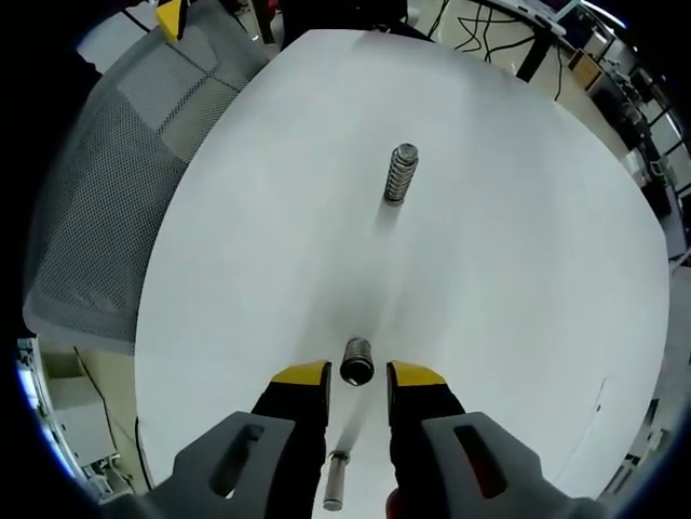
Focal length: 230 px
is the sprung pin near [356, 361] further away than 5 inches from cam
(yes/no) No.
How far back from the lens is the spot at pixel [317, 292]? Estimated at 6.2 inches.
The table near [518, 216] is how far from the sprung pin near [356, 361]? Somewhere around 7.3 inches.
How far are the spot at pixel [460, 267] and the spot at pixel [245, 408] from each other? Best guess: 7.9 inches.
